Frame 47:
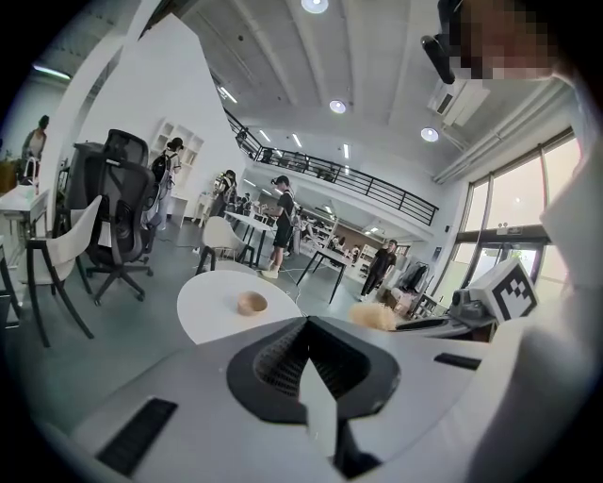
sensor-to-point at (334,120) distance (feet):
12
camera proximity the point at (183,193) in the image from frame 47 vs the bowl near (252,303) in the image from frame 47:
bowl near (252,303) in the image from frame 47
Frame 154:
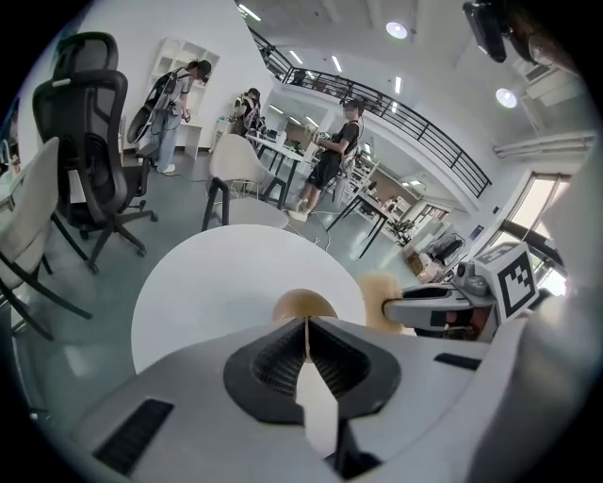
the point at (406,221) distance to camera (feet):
14
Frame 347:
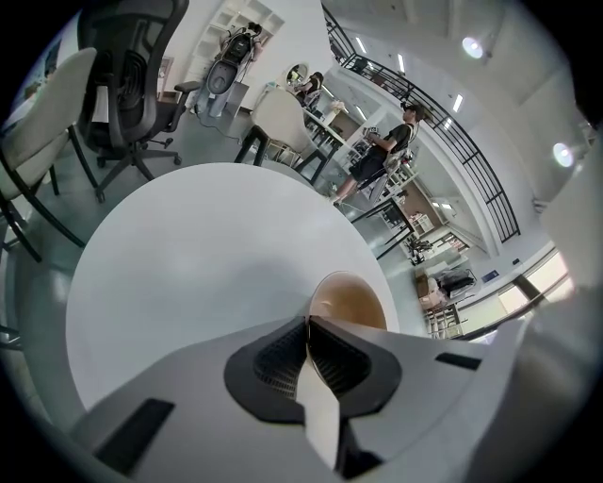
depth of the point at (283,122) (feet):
2
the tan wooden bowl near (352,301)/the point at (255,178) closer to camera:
tan wooden bowl near (352,301)
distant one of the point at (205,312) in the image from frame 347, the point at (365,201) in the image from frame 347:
point at (365,201) in the image from frame 347
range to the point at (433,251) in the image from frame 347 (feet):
12
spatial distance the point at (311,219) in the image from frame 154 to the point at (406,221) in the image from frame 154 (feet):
13
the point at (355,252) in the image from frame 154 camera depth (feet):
7
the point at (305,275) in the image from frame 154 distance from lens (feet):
1
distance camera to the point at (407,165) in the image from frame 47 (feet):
12
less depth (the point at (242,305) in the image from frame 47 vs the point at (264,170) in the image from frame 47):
point at (242,305) in the image from frame 47
